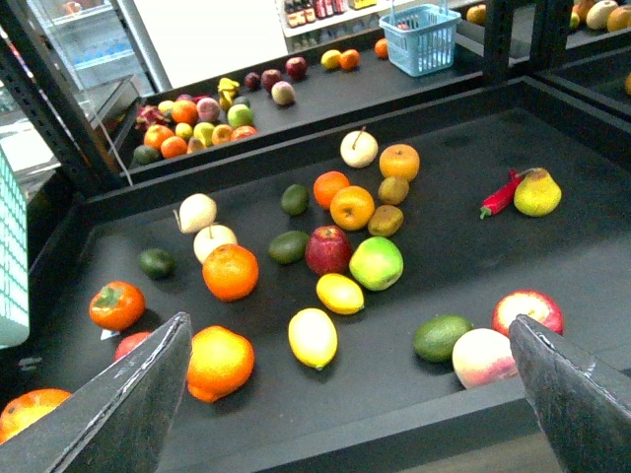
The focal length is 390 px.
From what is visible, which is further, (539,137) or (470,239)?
(539,137)

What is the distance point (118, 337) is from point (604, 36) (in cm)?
143.4

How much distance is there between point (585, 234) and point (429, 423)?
0.448m

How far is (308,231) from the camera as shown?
2.656 ft

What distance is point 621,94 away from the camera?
1009mm

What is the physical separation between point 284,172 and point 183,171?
0.252 meters

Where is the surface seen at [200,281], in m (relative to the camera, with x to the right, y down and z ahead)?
(-0.221, 0.077, 0.758)

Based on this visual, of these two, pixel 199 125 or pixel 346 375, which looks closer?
pixel 346 375

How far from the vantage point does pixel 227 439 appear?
51.2 centimetres

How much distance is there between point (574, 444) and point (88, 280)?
3.087 ft

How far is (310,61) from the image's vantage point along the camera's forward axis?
69.01 inches

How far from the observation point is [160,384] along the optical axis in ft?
0.272

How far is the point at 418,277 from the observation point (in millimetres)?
648

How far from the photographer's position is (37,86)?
33.28 inches

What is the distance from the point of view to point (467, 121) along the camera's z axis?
1.007 m

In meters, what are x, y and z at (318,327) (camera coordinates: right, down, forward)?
(0.005, 0.121, 0.551)

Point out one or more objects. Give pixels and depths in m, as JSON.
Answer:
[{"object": "red apple", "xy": [328, 248], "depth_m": 0.652}, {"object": "black shelf tray", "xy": [454, 266], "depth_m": 0.648}, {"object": "pear", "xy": [536, 192], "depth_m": 0.662}, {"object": "red chili", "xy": [498, 194], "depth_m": 0.722}, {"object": "green apple", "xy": [376, 262], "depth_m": 0.607}]

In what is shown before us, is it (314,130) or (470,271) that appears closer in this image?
(470,271)
